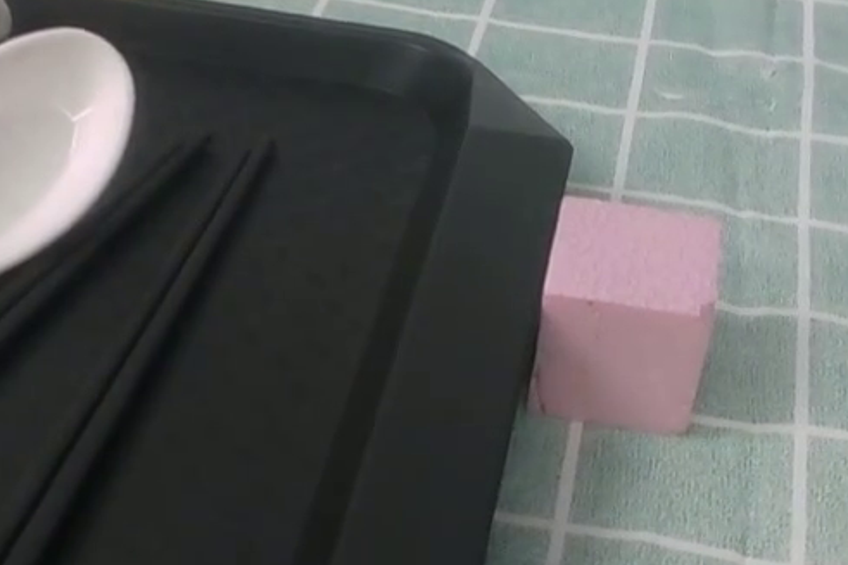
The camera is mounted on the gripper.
The black tray at (368, 455) is at a depth of 29.4 centimetres.
The width of the pale pink cube at (627, 308) is 3.5 centimetres.
The pale pink cube at (627, 308) is at a depth of 32.4 centimetres.
The vector from the pale pink cube at (627, 308) to the black tray at (368, 455) has a length of 6.7 centimetres.
